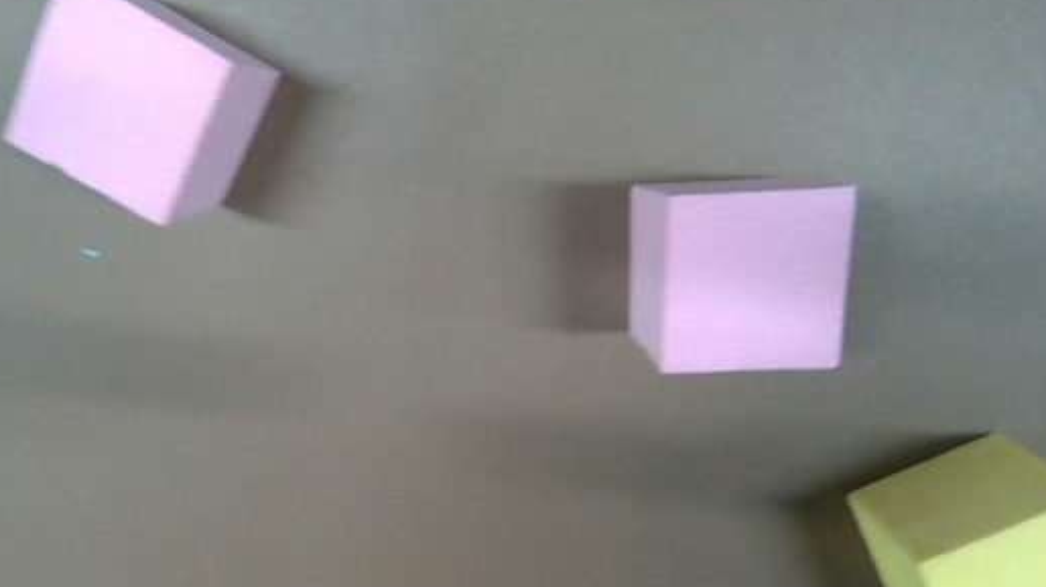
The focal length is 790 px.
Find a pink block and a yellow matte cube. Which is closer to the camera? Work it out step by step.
Pink block: at (133, 98), depth ≈ 25.3 cm
Yellow matte cube: at (969, 529), depth ≈ 29.3 cm
Depths: 25.3 < 29.3
Closer: pink block
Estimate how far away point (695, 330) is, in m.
0.265
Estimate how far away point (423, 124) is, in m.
0.309
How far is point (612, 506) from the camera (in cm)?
35.6
